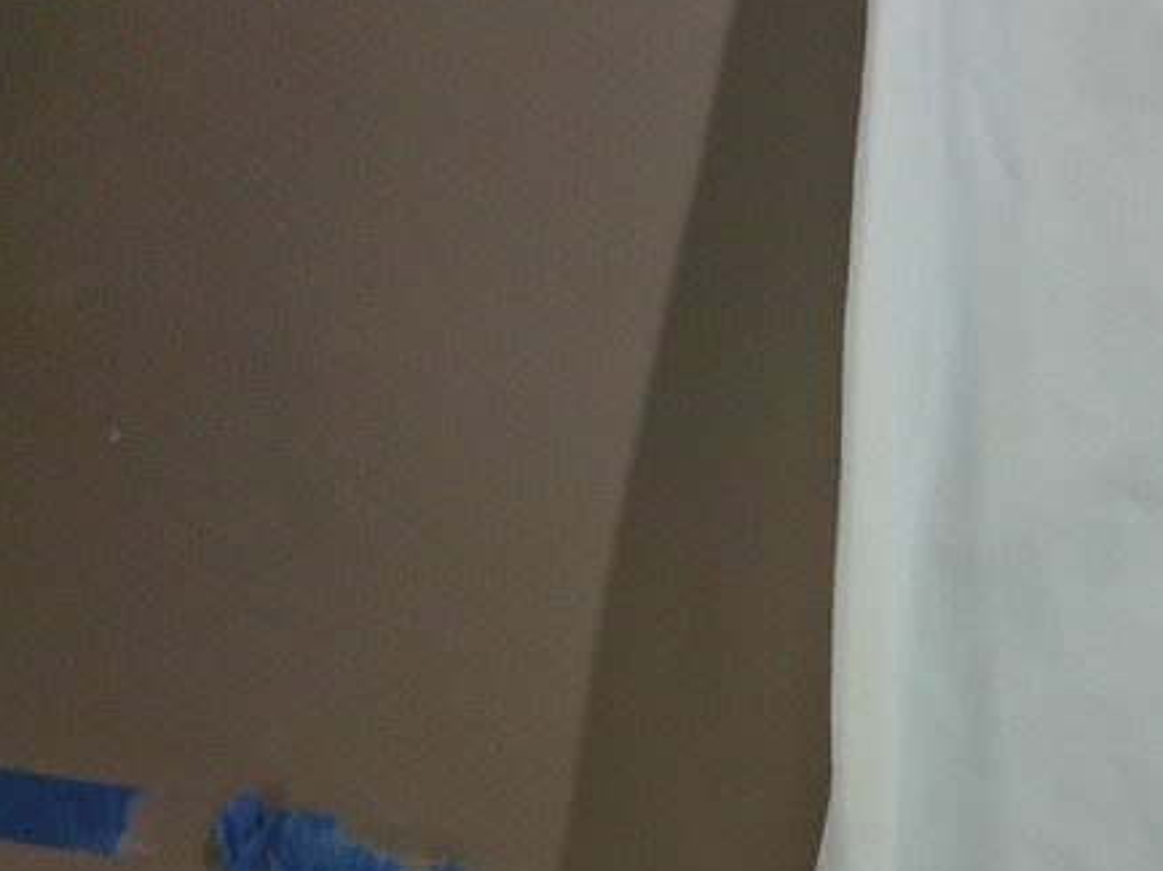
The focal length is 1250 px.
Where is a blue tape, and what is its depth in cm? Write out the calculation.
Location: (33, 810)
Endpoints: (14, 843), (24, 774)
Span in the image = √((24 - 14)² + (843 - 774)²) = 70 px
Actual span ≈ 1.0 cm
Depth = focal length · actual span / span in the image = 1250 · 1.0 / 70 = 17.9 cm
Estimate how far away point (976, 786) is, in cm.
22.2
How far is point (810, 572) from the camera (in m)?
0.216
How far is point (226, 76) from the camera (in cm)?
19.6
